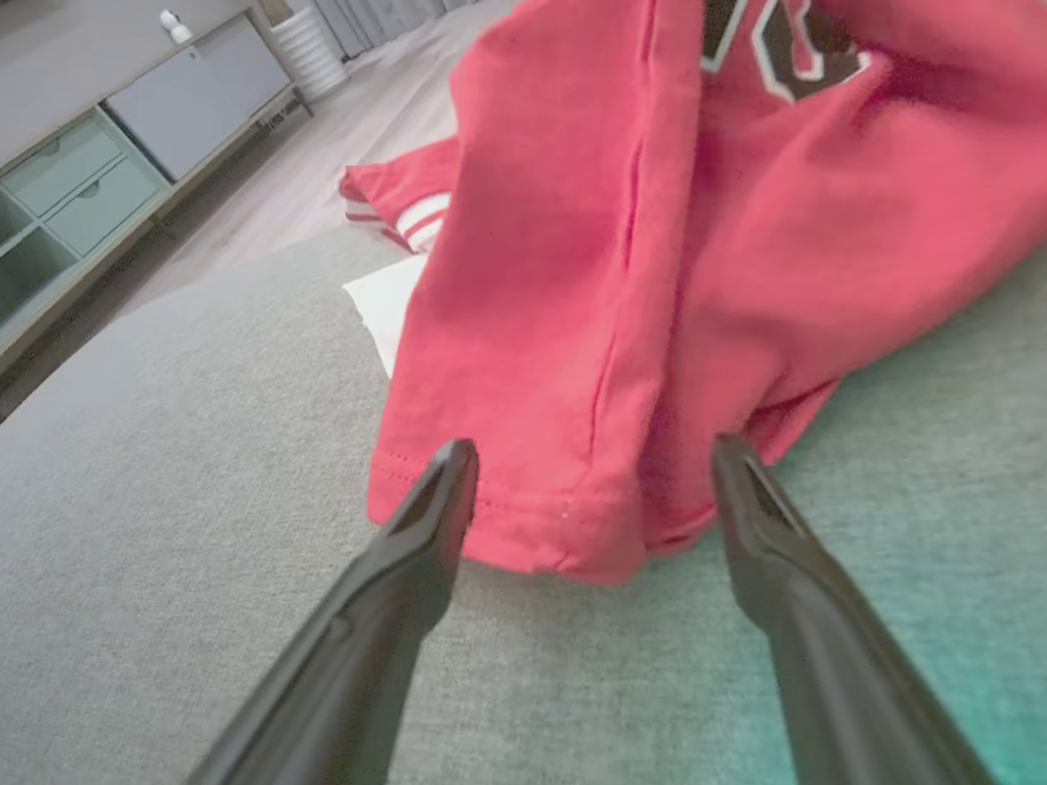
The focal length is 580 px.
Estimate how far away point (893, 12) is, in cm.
15.9
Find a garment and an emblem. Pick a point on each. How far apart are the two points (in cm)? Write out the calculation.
Garment: at (656, 235), depth ≈ 11.5 cm
Emblem: at (775, 35), depth ≈ 15.5 cm
Gap across the image ≈ 7.7 cm
Depth gap = 15.5 - 11.5 = 4.0 cm
Distance = √(gap across the image² + depth gap²) = √(7.7² + 4.0²) = 8.7 cm
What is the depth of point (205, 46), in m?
2.23
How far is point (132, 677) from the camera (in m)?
0.17
